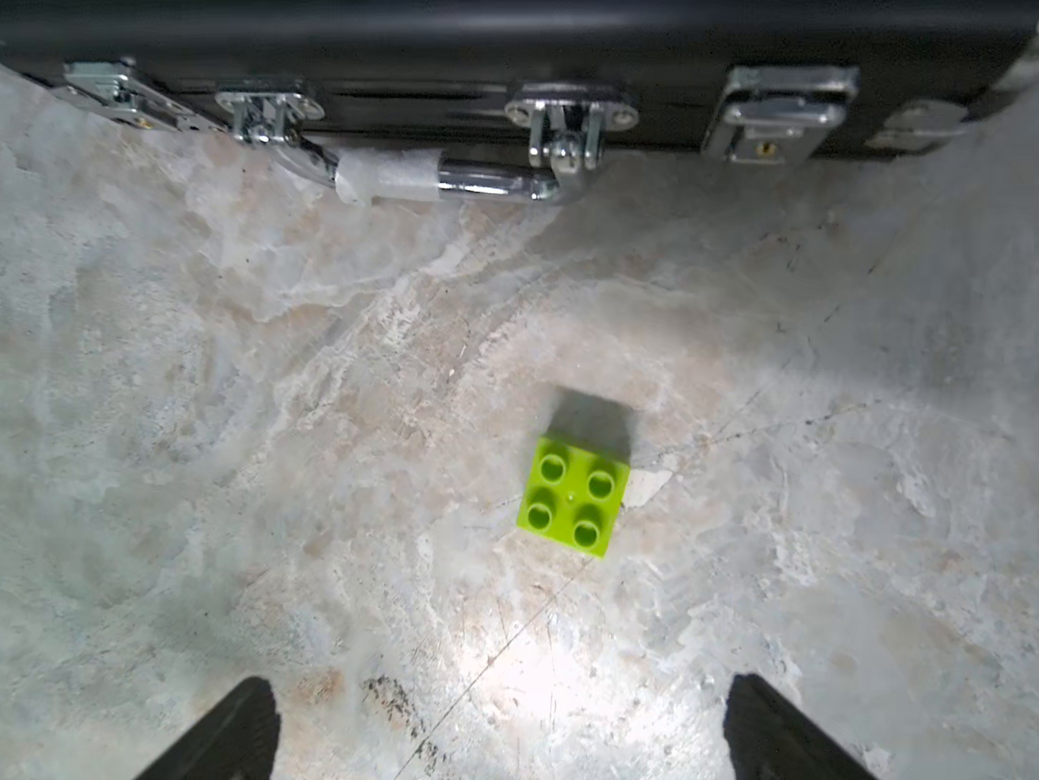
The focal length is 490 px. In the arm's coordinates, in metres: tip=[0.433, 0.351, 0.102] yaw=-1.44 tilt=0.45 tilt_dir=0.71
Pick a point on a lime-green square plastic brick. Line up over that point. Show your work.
Lime-green square plastic brick: at (575, 487)
Spot straight below the gripper: (558, 547)
Offset right in the image ≈ 0.007 m
Offset up in the image ≈ 0.025 m
Image right, in the arm's axes = (cos(yaw), sin(yaw)) = (cos(-1.44), sin(-1.44)) = (0.130, -0.991)
Image up, in the arm's axes = (-sin(yaw), cos(yaw)) = (0.991, 0.130)
Move = offset right × image right + offset up × image up = 0.007 × (0.130, -0.991) + 0.025 × (0.991, 0.130) = (0.026, -0.004) m
Goal = tip + move = (0.433, 0.351) + (0.026, -0.004) = (0.459, 0.347) m
Length of the move = √(0.026² + (-0.004)²) = 0.026 m
Lined up before moving (within 0.02 m)? 0.026 ≥ 0.02, so no
